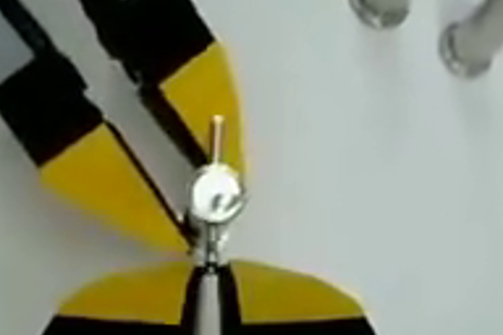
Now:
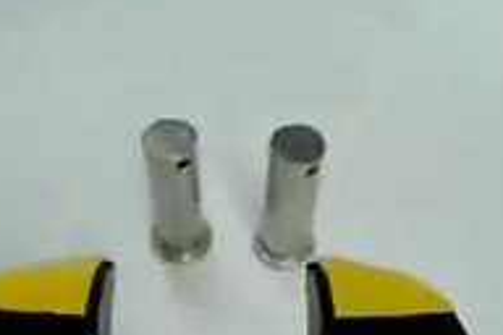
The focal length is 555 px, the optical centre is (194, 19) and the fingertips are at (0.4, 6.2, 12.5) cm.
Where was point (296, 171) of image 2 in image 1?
out of view
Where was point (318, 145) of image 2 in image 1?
out of view
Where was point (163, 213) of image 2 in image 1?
out of view
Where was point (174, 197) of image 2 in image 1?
out of view
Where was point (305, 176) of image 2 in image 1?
out of view
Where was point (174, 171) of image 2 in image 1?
out of view
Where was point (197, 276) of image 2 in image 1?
[384, 43]
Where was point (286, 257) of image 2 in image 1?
[464, 65]
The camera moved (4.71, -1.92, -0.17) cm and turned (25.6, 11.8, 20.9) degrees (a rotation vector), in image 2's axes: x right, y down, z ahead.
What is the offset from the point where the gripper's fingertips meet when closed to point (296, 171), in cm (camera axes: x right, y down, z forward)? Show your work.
Same point in image 1: out of view, so can't triangulate
Estimated depth ~ 17.5 cm
Right of the camera ~ 3.3 cm
Down from the camera ~ 5.0 cm
Offset = (right, down, depth) - fingertips = (3.3, 5.0, 17.5) - (0.4, 6.2, 12.5) = (2.9, -1.2, 5.0) cm
Between the fingers? no
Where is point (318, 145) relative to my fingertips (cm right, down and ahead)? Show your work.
Same point in image 1: out of view, so can't triangulate
Estimated depth ~ 17.8 cm
Right of the camera ~ 4.1 cm
Down from the camera ~ 4.2 cm
Offset = (right, down, depth) - fingertips = (4.1, 4.2, 17.8) - (0.4, 6.2, 12.5) = (3.7, -2.0, 5.3) cm
Between the fingers? no
